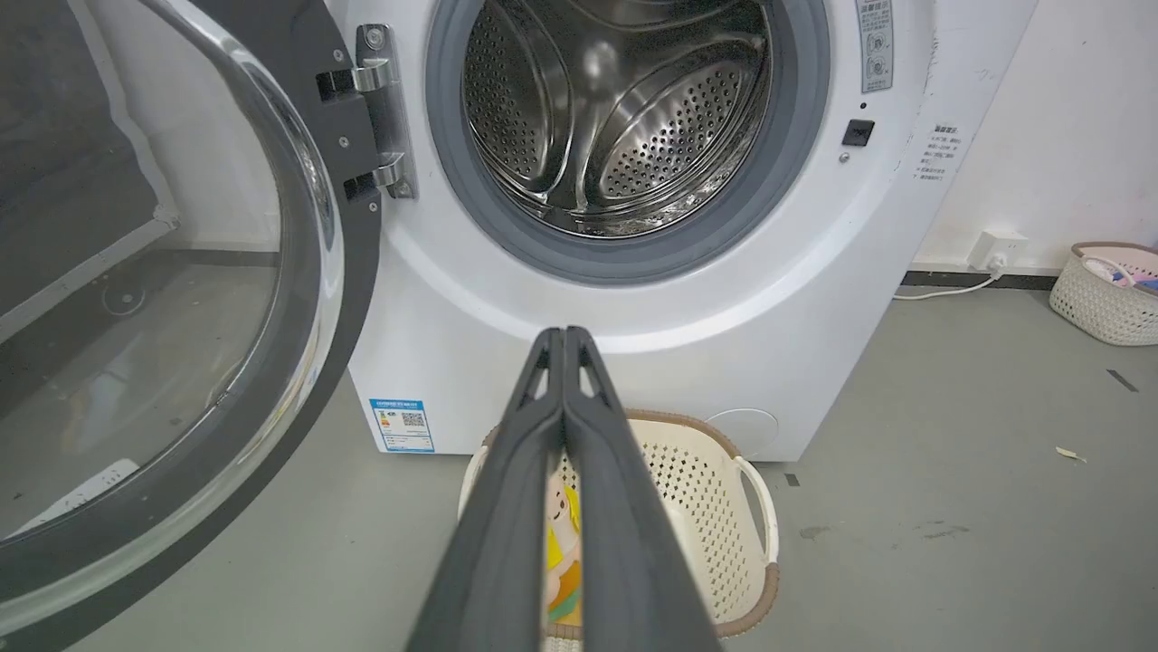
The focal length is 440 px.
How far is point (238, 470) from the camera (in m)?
0.24
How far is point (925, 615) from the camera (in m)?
0.50
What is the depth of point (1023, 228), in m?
0.98
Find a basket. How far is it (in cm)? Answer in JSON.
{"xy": [697, 465], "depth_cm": 54.9}
